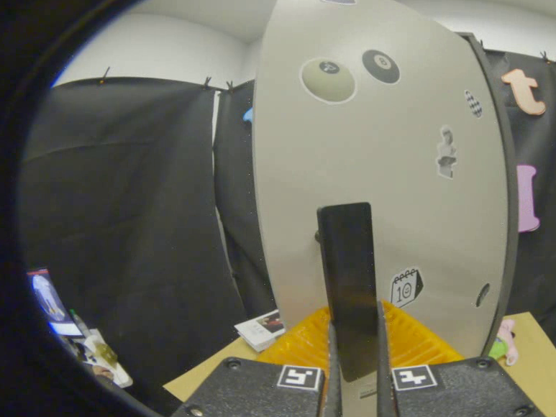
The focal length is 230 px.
The point at (523, 282) has a depth from the camera of 491 mm.
The white booklet at (260, 329) has a depth from the camera of 712 mm.
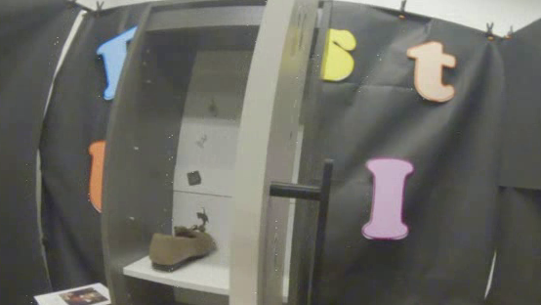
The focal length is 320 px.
The pale shelf at (181, 278) has a depth from the camera of 560 mm.
The point at (205, 166) has a depth from the camera of 817 mm.
